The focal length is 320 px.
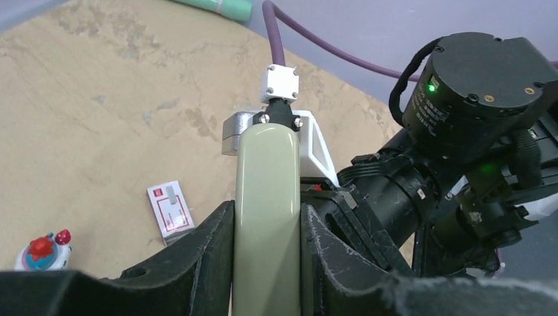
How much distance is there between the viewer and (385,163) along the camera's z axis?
0.210 metres

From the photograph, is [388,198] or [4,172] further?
[4,172]

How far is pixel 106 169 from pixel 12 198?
0.319 ft

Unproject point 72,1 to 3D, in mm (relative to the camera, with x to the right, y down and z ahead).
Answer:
(-359, -271, 553)

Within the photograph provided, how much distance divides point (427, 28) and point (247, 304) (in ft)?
2.041

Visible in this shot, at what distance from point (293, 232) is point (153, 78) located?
47.0 centimetres

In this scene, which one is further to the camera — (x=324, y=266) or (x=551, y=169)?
(x=551, y=169)

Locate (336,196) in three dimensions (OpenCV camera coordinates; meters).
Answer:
(0.029, 0.019, 0.157)

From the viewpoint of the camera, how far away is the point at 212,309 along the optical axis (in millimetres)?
95

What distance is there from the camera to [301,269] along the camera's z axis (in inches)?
4.75

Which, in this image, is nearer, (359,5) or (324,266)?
(324,266)

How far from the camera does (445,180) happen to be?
0.693ft

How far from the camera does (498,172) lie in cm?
21.6

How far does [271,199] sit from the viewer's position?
0.411 ft

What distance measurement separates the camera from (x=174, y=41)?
579 mm

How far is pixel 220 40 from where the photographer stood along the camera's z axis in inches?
24.54

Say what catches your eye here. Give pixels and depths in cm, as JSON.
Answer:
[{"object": "olive-green stapler", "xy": [265, 164], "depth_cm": 12.7}, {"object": "small red-and-white box", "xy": [169, 210], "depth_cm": 38.7}, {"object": "small toy", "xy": [43, 249], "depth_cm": 26.8}]

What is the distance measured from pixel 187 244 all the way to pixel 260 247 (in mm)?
34
